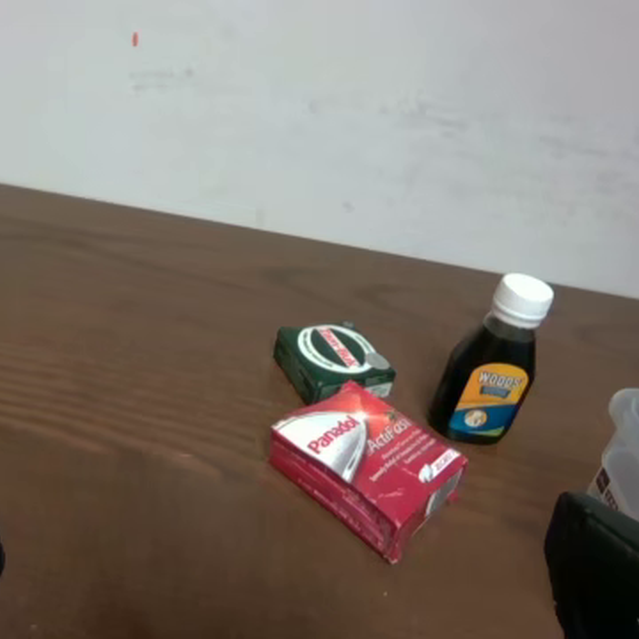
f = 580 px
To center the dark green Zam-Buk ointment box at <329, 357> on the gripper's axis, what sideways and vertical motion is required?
Move 0.046 m right and 0.121 m down.
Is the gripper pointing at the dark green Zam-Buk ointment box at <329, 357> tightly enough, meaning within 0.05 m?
no
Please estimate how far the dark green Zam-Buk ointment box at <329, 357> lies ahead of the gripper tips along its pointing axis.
It's 0.267 m.
